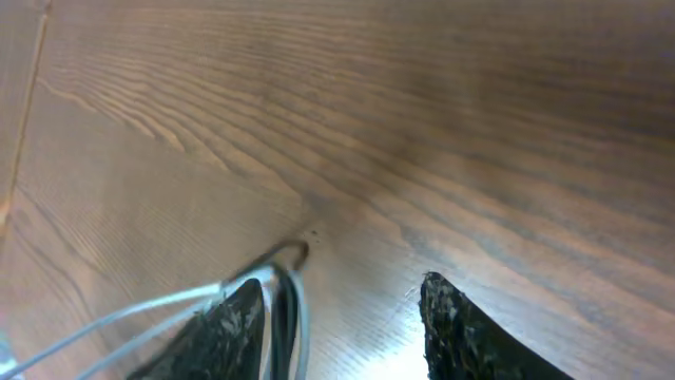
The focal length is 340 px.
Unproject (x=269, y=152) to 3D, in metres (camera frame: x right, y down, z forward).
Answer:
(-0.052, -0.029, 0.274)

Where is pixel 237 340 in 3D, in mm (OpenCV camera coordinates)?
(-20, 32, 71)

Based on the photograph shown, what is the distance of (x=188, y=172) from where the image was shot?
1.096 ft

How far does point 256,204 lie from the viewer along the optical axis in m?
0.279

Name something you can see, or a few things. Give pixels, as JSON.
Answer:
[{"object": "white cable", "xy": [158, 301]}]

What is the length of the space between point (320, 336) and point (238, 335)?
178 mm

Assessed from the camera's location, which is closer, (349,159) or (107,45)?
(349,159)

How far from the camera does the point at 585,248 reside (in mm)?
157

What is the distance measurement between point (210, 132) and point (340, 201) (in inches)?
6.27

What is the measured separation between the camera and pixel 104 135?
443mm

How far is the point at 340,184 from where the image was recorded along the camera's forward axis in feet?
0.772

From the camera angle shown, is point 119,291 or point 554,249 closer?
point 554,249

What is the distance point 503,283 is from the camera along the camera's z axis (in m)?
0.175

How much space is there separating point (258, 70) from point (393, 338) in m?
0.230

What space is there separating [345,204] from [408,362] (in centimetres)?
10.3

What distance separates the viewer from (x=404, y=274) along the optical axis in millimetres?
205

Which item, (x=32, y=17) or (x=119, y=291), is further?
(x=32, y=17)

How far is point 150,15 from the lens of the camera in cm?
40.0
